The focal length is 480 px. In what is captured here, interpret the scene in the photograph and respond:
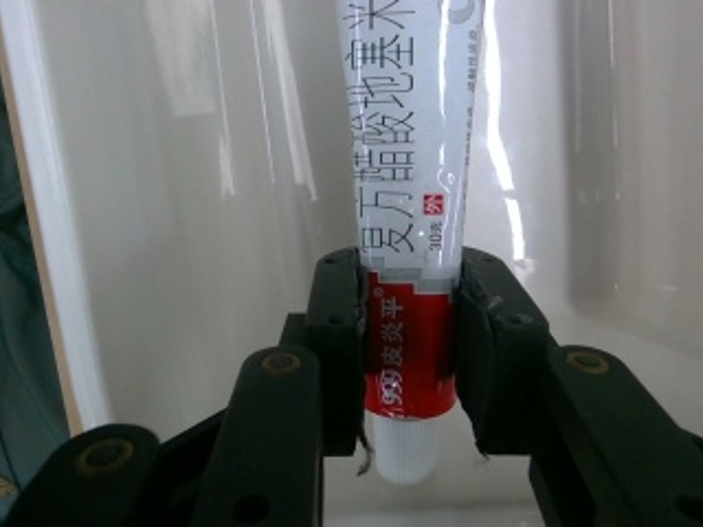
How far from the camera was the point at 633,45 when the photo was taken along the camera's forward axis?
0.19m

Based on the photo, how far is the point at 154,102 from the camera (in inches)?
8.20

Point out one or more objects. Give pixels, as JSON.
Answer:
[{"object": "tube", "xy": [411, 165]}]

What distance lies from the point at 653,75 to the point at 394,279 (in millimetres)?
176

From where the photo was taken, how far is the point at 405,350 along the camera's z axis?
0.10 metres

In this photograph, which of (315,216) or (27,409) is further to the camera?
(27,409)

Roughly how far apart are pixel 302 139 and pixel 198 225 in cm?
6.1

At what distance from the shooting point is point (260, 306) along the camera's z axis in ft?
0.74

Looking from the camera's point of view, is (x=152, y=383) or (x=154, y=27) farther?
(x=152, y=383)

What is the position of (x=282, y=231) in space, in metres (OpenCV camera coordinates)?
(-0.031, -0.014, 0.218)

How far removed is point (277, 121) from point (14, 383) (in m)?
0.26

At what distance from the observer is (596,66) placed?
0.20 m

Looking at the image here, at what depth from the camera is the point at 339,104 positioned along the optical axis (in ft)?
0.68

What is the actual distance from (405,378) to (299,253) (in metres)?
0.13

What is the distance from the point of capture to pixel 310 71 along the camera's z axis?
0.21 m

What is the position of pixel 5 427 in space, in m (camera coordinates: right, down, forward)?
(-0.230, 0.109, 0.323)

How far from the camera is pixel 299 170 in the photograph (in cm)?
21.3
